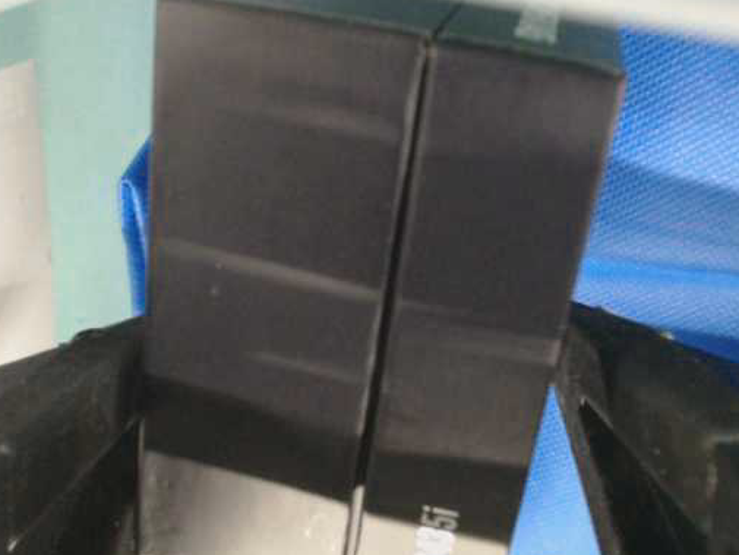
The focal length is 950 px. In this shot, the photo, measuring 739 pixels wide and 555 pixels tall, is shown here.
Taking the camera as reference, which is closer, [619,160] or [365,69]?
[365,69]

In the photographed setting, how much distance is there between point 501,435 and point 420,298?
0.063ft

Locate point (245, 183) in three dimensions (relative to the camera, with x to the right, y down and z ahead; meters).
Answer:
(-0.014, -0.010, 0.105)

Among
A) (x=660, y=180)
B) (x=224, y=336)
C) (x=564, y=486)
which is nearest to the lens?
(x=224, y=336)

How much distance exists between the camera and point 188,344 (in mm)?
135

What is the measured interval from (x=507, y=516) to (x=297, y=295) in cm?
4.3

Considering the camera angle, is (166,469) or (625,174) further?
(625,174)

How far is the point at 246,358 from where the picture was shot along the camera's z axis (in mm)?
134

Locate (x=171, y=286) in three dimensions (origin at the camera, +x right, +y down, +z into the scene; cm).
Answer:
(-2.7, 0.1, 13.2)

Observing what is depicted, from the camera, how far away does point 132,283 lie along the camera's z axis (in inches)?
7.40

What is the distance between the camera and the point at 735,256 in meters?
0.180

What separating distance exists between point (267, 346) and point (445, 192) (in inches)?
1.40

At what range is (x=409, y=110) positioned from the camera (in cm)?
10.5

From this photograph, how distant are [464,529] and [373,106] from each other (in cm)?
6.1

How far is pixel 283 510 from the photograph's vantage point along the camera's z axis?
144 millimetres

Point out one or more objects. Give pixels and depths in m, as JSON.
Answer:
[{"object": "box", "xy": [366, 299], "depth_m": 0.117}]

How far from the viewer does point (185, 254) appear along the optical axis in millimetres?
124

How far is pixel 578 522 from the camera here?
21.5cm
